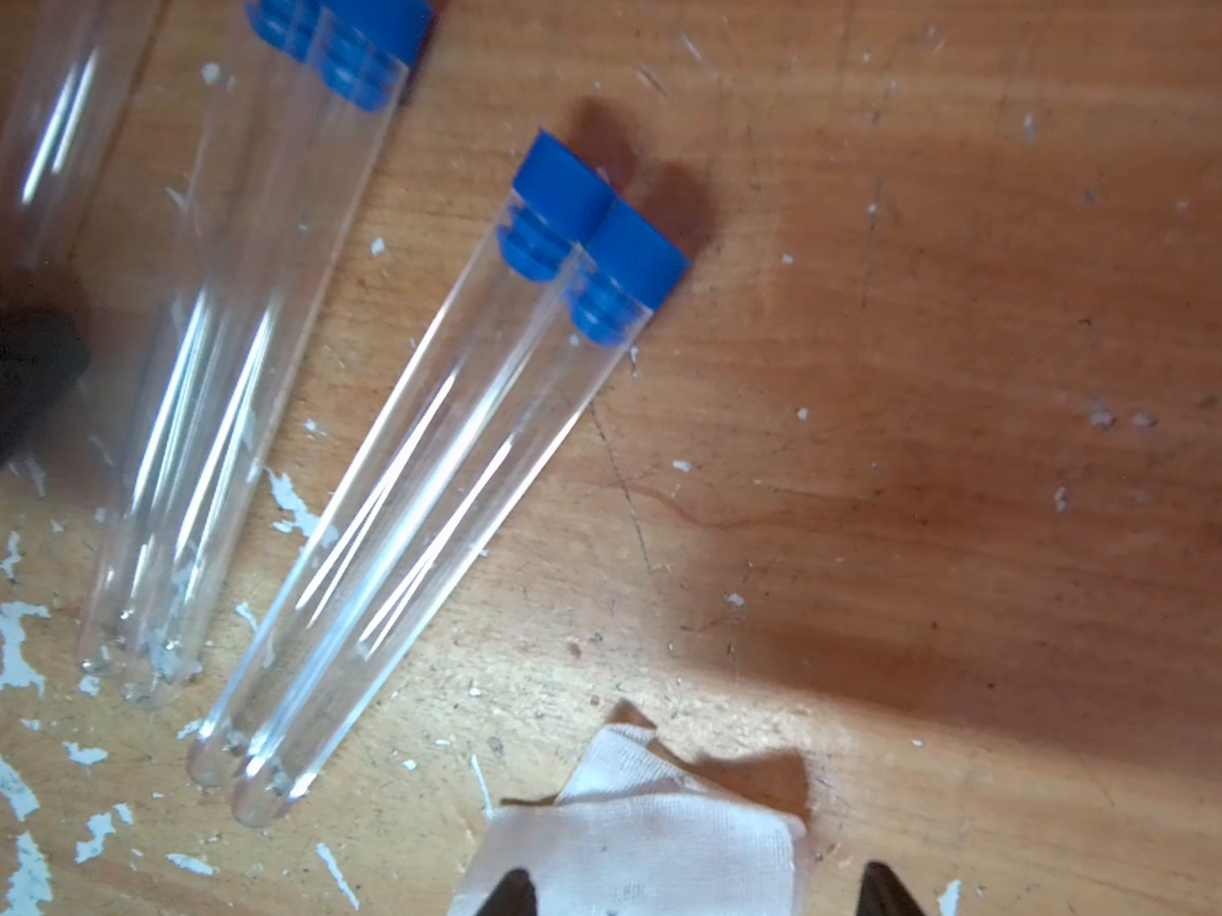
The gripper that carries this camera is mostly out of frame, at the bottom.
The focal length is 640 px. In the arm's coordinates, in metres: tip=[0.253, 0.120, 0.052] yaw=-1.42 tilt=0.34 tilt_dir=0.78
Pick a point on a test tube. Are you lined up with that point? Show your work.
Test tube: pixel (293, 721)
Spot straight below the gripper: (744, 753)
Offset right in the picture ≈ -0.113 m
Offset up in the picture ≈ -0.005 m, ignoring height (the point only appears above the landing spot because of the viewpoint)
Picture right, in the arm's axes = (cos(yaw), sin(yaw)) = (cos(-1.42), sin(-1.42)) = (0.150, -0.989)
Picture up, in the arm's axes = (-sin(yaw), cos(yaw)) = (0.989, 0.150)
Move = offset right × picture right + offset up × picture up = -0.113 × (0.150, -0.989) + (-0.005) × (0.989, 0.150) = (-0.022, 0.111) m
Goal = tip + move = (0.253, 0.120) + (-0.022, 0.111) = (0.231, 0.231) m
Length of the move = √((-0.022)² + 0.111²) = 0.113 m
Lined up (within 0.02 m)? 0.113 ≥ 0.02, so no
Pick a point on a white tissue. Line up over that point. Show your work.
White tissue: pixel (665, 867)
Spot straight below the gripper: (744, 753)
Offset right in the picture ≈ -0.017 m
Offset up in the picture ≈ -0.027 m
Picture right, in the arm's axes = (cos(yaw), sin(yaw)) = (cos(-1.42), sin(-1.42)) = (0.150, -0.989)
Picture up, in the arm's axes = (-sin(yaw), cos(yaw)) = (0.989, 0.150)
Move = offset right × picture right + offset up × picture up = -0.017 × (0.150, -0.989) + (-0.027) × (0.989, 0.150) = (-0.029, 0.013) m
Goal = tip + move = (0.253, 0.120) + (-0.029, 0.013) = (0.224, 0.133) m
Length of the move = √((-0.029)² + 0.013²) = 0.032 m
Lined up already (within 0.02 m)? 0.032 ≥ 0.02, so no
